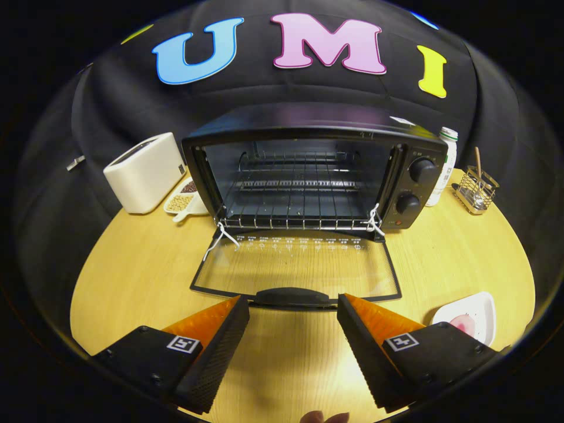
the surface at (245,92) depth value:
49.1cm.
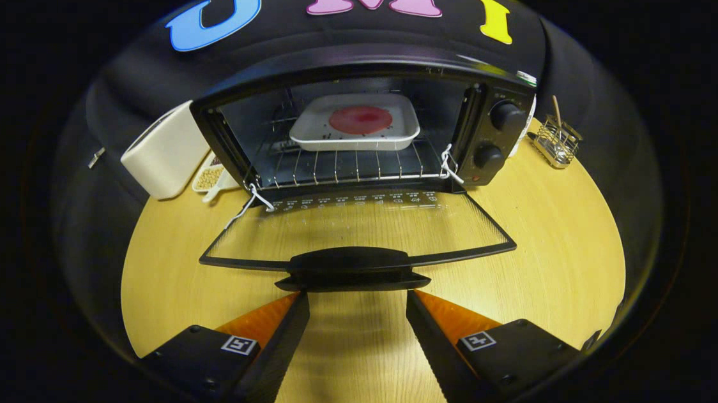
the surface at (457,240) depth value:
23.7cm.
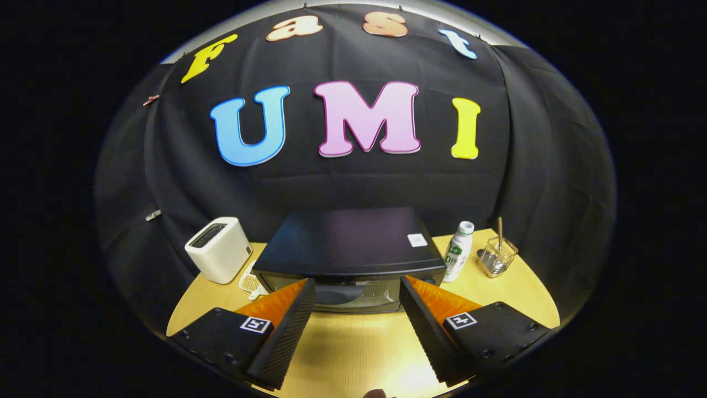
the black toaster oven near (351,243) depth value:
32.0cm.
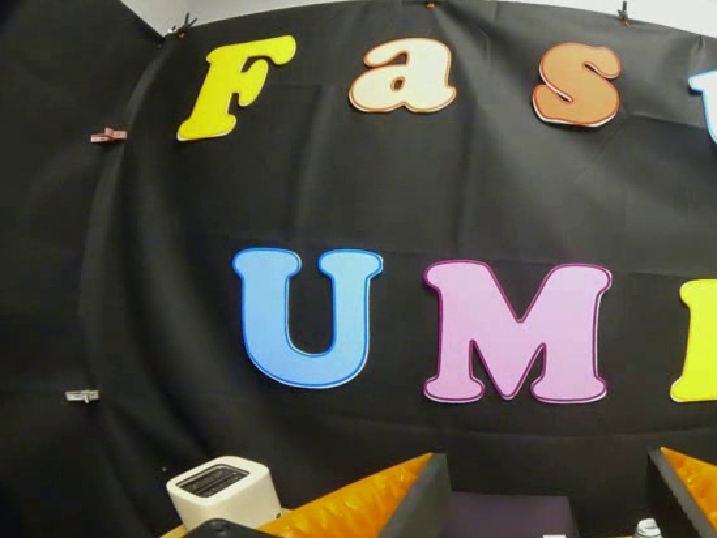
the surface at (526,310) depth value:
77.1cm.
